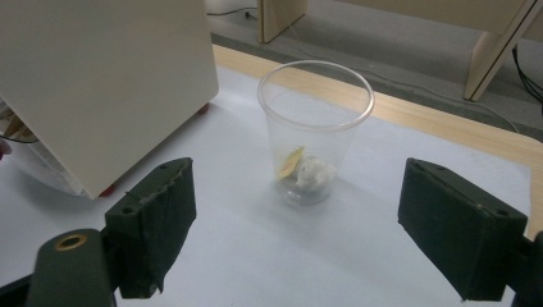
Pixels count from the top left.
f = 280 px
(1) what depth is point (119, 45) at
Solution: 17.8 cm.
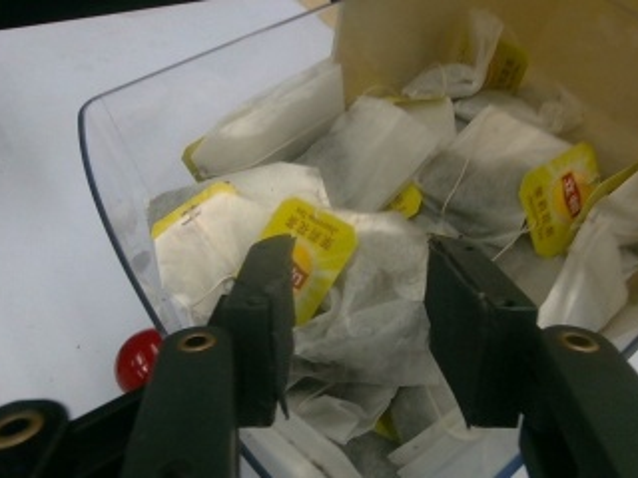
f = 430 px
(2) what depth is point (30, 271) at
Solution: 23.3 cm.
